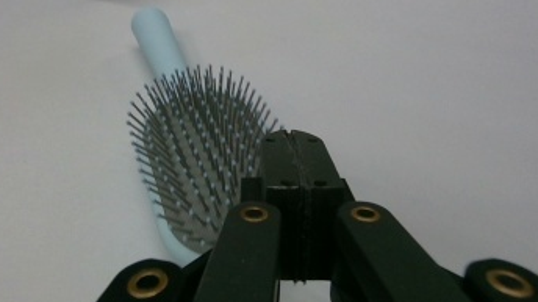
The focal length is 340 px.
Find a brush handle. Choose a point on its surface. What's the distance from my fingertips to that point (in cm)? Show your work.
Where the fingertips would meet: pixel (285, 157), depth ≈ 11.2 cm
Brush handle: pixel (150, 24), depth ≈ 25.5 cm
Forward = object depth − fingertip depth = 25.5 − 11.2 = 14.3 cm
Right of the fingertips ≈ -9.0 cm
Down from the fingertips ≈ -9.2 cm
Distance = √(forward² + right² + down²) = √(14.3² + (-9.0)² + (-9.2)²) = 19.2 cm
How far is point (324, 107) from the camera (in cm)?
22.4
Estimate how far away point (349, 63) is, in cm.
25.5
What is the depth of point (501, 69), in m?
0.240
